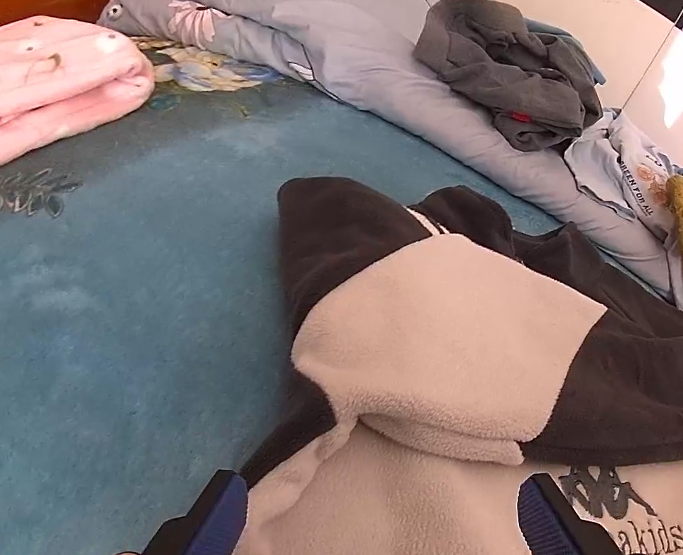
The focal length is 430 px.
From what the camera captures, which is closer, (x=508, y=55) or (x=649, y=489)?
(x=649, y=489)

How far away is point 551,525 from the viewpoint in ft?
0.253

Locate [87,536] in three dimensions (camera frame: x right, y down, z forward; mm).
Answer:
(-96, 88, 117)

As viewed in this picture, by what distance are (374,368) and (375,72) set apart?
16.71 inches

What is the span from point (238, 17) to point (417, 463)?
620 millimetres

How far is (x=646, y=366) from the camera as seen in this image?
0.801ft

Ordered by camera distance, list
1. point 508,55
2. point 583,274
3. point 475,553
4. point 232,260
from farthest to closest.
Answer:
point 508,55 → point 583,274 → point 232,260 → point 475,553

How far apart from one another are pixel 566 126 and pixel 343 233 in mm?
368

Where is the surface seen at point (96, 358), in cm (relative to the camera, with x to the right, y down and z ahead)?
(-11.4, 3.2, 17.5)

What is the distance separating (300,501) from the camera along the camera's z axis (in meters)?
0.141

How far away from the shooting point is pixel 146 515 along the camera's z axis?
0.430 feet

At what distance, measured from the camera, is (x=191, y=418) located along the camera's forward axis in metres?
0.168

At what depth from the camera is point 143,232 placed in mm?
248

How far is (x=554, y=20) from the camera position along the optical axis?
1323 mm

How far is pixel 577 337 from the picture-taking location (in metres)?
0.242

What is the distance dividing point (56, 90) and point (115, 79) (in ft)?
0.209

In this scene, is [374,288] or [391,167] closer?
[374,288]

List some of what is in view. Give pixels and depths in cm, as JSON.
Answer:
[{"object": "blue bedspread", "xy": [39, 356], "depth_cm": 16.5}, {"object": "light blue shirt", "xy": [624, 158], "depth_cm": 46.8}, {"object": "grey flowered duvet", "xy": [313, 4], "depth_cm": 49.9}, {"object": "grey garment", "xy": [512, 65], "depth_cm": 51.0}]
